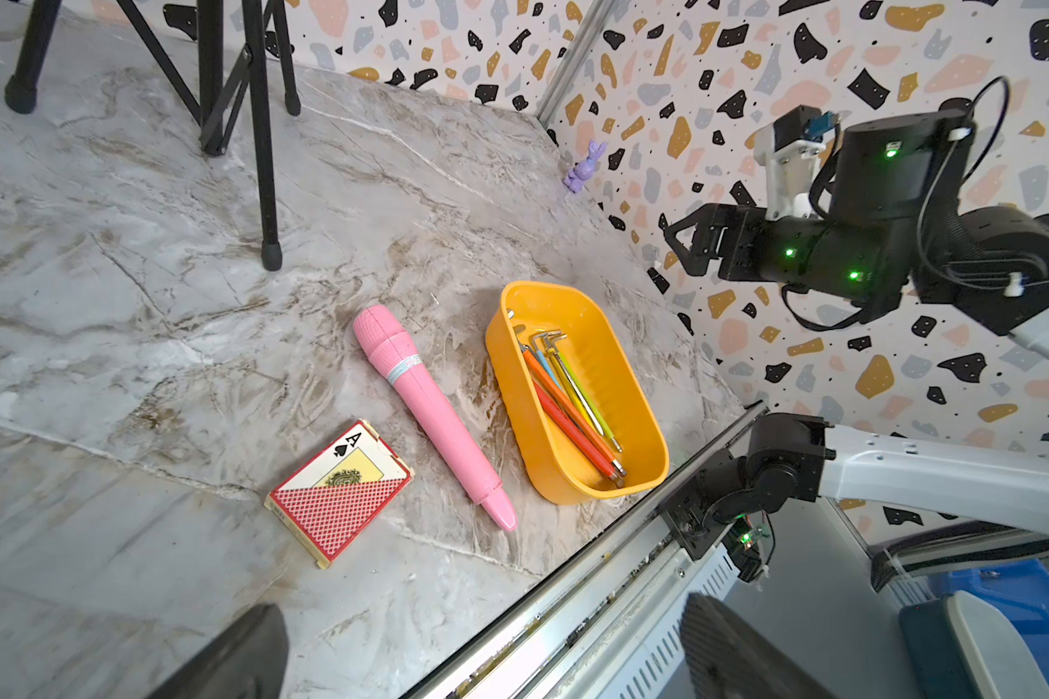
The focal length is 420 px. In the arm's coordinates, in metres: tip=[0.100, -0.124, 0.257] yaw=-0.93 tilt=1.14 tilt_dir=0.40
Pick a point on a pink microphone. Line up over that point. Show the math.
Pink microphone: at (386, 342)
Spot straight below the gripper: (311, 664)
Offset right in the picture ≈ 0.004 m
Offset up in the picture ≈ 0.225 m
Picture right, in the arm's axes = (cos(yaw), sin(yaw)) = (cos(-0.93), sin(-0.93)) = (0.598, -0.802)
Picture up, in the arm's axes = (-sin(yaw), cos(yaw)) = (0.802, 0.598)
Move = offset right × picture right + offset up × picture up = 0.004 × (0.598, -0.802) + 0.225 × (0.802, 0.598) = (0.183, 0.131) m
New position = tip + move = (0.100, -0.124) + (0.183, 0.131) = (0.283, 0.007) m
Distance to move = √(0.183² + 0.131²) = 0.225 m
Lined up before the move (within 0.02 m)? 0.225 ≥ 0.02, so no
